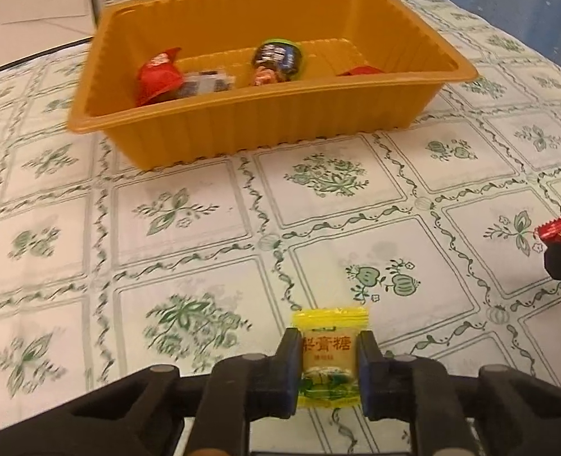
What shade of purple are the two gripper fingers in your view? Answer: The gripper fingers are black, not purple.
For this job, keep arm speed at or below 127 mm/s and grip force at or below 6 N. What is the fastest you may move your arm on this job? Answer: I may move my arm at up to 127 mm/s.
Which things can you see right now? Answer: Tray, small wrapped items, patterned tablecloth, gripper fingers
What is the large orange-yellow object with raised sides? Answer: A plastic tray
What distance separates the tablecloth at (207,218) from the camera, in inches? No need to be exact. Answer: 10
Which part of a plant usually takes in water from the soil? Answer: The roots
